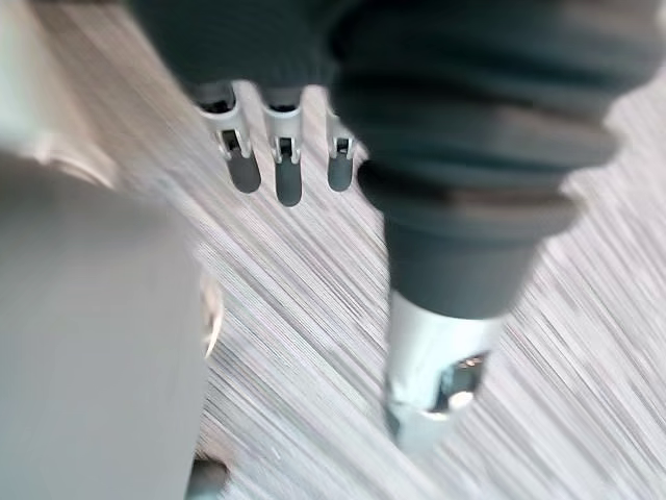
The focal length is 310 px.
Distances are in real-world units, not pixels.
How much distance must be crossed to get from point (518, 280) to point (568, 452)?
1012mm

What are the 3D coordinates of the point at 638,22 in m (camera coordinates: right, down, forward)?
(0.082, -0.065, 0.084)

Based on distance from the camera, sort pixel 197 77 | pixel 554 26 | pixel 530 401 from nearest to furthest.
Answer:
pixel 554 26 → pixel 197 77 → pixel 530 401

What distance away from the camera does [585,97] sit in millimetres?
92

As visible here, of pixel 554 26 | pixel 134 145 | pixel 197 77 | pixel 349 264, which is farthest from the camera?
pixel 349 264

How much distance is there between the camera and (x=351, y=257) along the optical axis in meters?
0.643

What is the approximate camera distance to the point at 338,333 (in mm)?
607

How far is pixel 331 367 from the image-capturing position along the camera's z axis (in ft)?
1.940

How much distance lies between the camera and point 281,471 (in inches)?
20.77

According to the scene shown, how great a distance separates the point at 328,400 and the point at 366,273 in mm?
253

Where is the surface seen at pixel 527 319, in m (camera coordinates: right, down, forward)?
(0.495, 0.162, 0.838)

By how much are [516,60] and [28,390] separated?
217 mm

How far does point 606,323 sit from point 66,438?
4.243 ft

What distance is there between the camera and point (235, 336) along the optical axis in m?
0.531

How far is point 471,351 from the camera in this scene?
0.132 metres

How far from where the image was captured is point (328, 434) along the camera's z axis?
56.9 centimetres

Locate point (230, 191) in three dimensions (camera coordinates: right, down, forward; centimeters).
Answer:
(-19.7, -12.0, 56.2)

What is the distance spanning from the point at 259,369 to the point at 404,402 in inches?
17.46

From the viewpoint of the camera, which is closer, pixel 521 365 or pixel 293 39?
pixel 293 39

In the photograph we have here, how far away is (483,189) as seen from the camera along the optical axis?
100 millimetres

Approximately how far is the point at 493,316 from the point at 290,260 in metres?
0.489

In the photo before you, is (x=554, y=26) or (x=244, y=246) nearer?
(x=554, y=26)

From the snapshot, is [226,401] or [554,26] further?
[226,401]
